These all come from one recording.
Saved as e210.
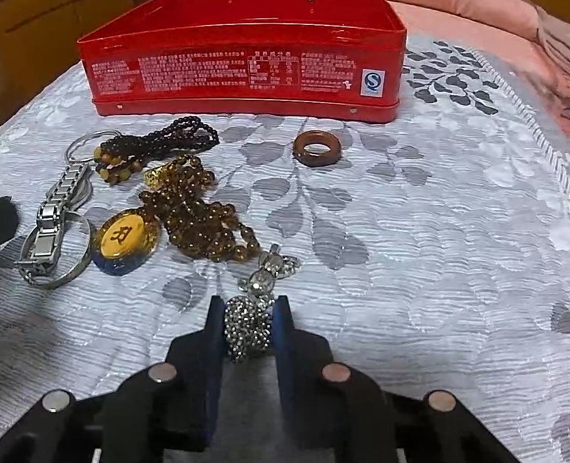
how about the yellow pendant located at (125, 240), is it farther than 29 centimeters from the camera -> Nope.
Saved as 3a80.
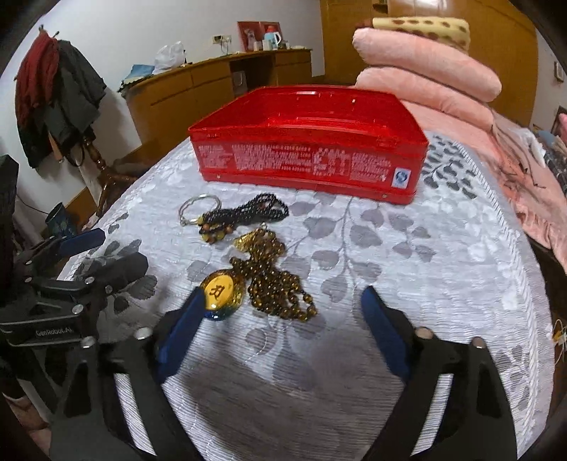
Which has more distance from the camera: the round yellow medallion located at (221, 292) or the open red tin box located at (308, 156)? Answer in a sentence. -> It's the open red tin box.
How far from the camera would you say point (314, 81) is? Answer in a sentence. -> The depth is 295.9 centimeters.
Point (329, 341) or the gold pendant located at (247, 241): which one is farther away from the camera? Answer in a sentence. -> I think the gold pendant located at (247, 241).
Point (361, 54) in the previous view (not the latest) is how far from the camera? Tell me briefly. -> 19.8 centimeters from the camera.
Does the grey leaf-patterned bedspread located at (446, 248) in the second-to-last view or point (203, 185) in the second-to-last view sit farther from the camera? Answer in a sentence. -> That's point (203, 185) in the second-to-last view.
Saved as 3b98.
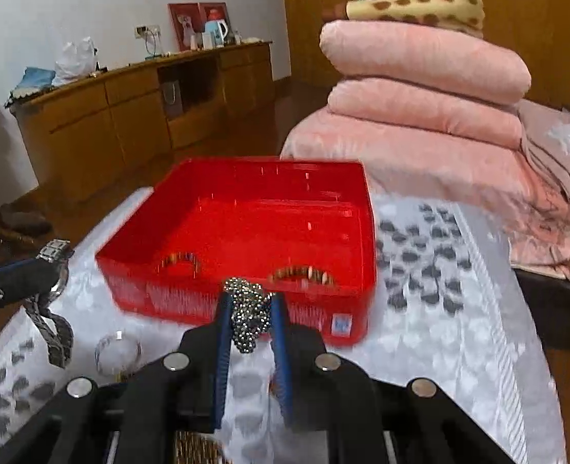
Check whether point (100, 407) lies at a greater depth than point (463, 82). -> Nope.
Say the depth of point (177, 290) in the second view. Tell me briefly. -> Roughly 15.0 centimeters from the viewpoint.
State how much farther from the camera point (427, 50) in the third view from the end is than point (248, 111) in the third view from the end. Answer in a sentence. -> Point (427, 50) in the third view from the end sits 11.0 centimeters further back.
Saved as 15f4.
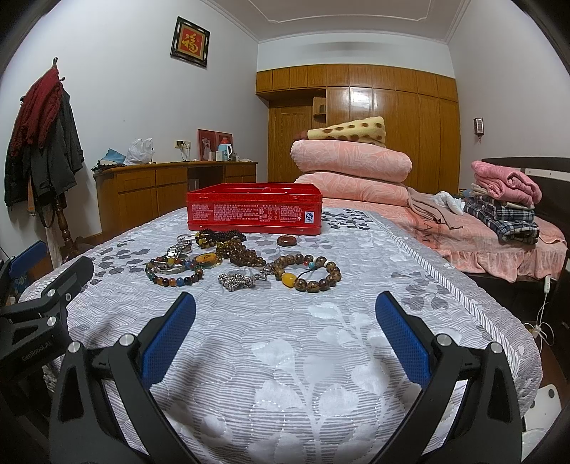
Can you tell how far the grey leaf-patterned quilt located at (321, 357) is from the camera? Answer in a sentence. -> It's about 11.8 centimeters away.
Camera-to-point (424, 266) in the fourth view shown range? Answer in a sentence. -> I'd say 24.7 centimeters.
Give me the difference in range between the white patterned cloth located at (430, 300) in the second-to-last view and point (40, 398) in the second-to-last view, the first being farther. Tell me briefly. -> Just about 9.5 centimeters.
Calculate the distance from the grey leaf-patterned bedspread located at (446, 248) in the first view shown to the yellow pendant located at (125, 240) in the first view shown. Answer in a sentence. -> My estimate is 15.5 centimeters.
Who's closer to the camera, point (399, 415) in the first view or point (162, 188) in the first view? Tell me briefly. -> Point (399, 415) in the first view.
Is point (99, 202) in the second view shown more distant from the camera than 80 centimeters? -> Yep.
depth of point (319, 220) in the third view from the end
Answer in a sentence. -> The depth is 19.0 centimeters.
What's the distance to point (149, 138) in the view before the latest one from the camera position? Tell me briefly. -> Around 170.2 centimeters.
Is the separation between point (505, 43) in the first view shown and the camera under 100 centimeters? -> Yep.
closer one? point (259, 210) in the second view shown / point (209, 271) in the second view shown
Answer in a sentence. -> It's point (209, 271) in the second view shown.
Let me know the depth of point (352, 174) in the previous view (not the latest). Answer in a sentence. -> I'd say 39.8 centimeters.
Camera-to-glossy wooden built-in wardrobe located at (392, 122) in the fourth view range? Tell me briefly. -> Roughly 282.6 centimeters from the viewpoint.
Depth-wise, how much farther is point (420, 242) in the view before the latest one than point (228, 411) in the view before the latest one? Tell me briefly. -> Estimated 15.1 centimeters.
